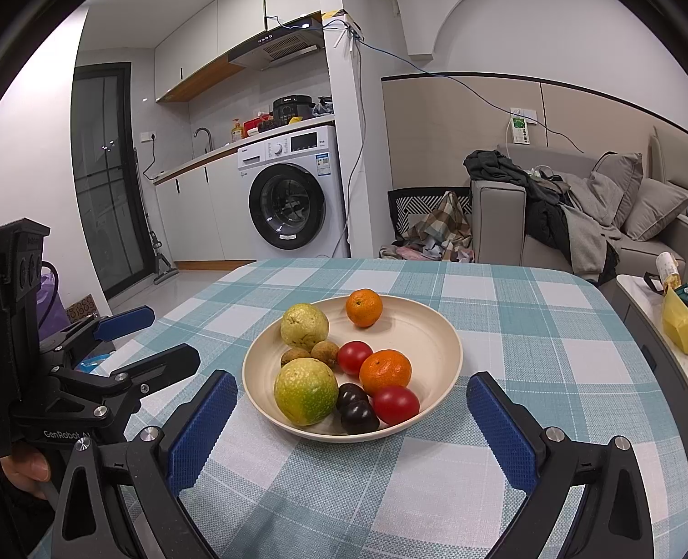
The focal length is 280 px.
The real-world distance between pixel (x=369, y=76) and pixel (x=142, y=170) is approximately 1.91 m.
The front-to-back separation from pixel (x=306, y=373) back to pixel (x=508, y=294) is 0.15 m.
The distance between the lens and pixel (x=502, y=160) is 0.94 m.
